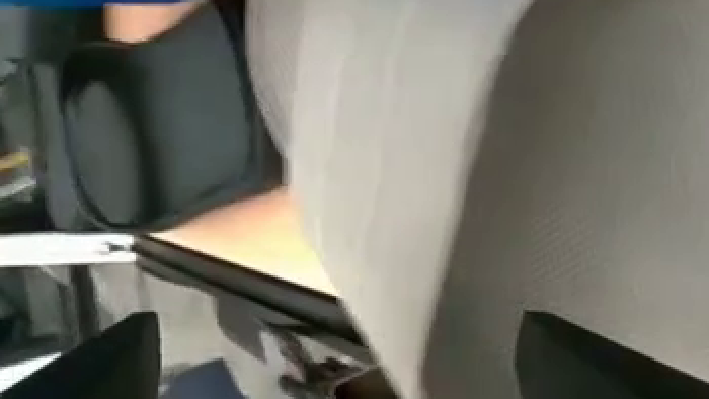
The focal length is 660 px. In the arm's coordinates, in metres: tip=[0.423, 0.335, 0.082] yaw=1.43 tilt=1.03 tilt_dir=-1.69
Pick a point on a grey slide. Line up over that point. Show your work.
Grey slide: pixel (598, 136)
Spot straight below the gripper: (630, 244)
Error right in the image ≈ -0.011 m
Error up in the image ≈ 0.023 m
Image right, in the arm's axes = (cos(yaw), sin(yaw)) = (cos(1.43), sin(1.43)) = (0.140, 0.990)
Image up, in the arm's axes = (-sin(yaw), cos(yaw)) = (-0.990, 0.140)
Move = error right × image right + error up × image up = -0.011 × (0.140, 0.990) + 0.023 × (-0.990, 0.140) = (-0.024, -0.008) m
Target = tip + move = (0.423, 0.335) + (-0.024, -0.008) = (0.399, 0.327) m
Length of the move = √((-0.024)² + (-0.008)²) = 0.025 m
Lined up to begin with (within 0.02 m)? 0.025 ≥ 0.02, so no
